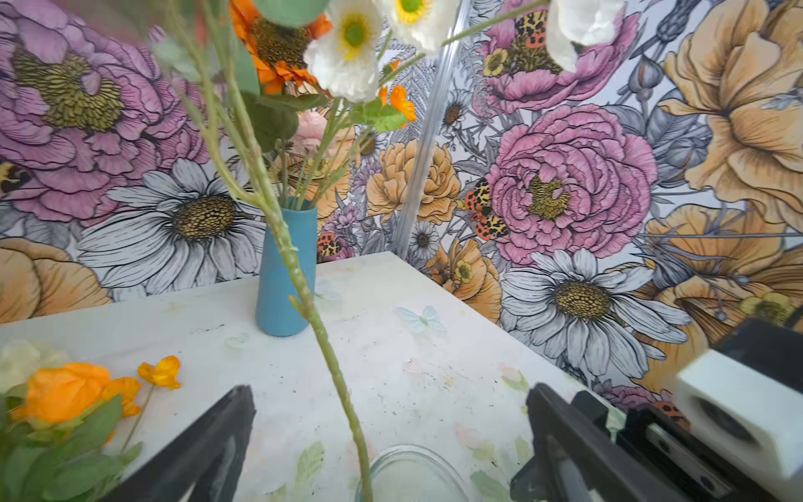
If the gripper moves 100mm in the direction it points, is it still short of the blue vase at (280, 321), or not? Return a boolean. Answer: true
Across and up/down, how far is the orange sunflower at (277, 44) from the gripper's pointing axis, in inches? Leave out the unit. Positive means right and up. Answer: (-3.6, 4.7)
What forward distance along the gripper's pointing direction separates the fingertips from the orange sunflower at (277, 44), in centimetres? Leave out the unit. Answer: 21.8
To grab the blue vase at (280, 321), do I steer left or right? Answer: left
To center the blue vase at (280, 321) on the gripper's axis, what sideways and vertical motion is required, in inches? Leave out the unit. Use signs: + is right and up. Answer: (-7.2, -9.3)
